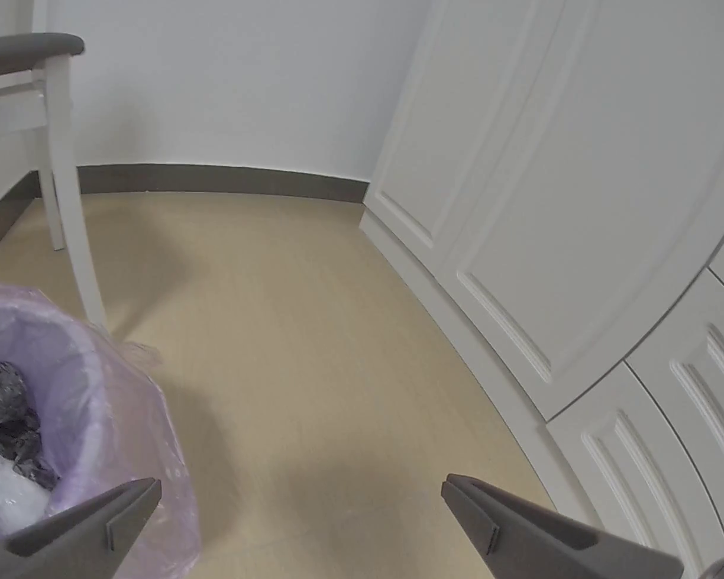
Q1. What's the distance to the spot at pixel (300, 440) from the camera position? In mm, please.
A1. 400

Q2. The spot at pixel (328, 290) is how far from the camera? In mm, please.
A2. 712

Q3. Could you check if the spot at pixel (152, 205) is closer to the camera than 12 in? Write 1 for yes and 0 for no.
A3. 0

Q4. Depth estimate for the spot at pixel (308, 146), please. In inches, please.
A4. 40

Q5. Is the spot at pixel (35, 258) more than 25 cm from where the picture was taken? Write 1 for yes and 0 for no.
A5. 1

